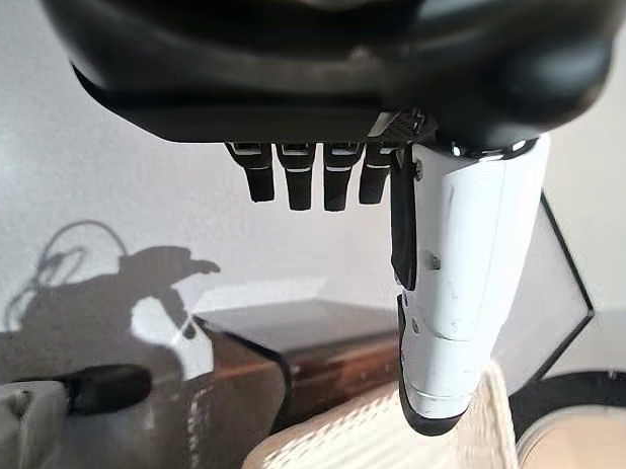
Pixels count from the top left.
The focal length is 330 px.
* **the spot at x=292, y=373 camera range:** 0.288 m
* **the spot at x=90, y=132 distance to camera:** 0.607 m
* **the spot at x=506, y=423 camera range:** 0.360 m
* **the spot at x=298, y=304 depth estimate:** 0.718 m
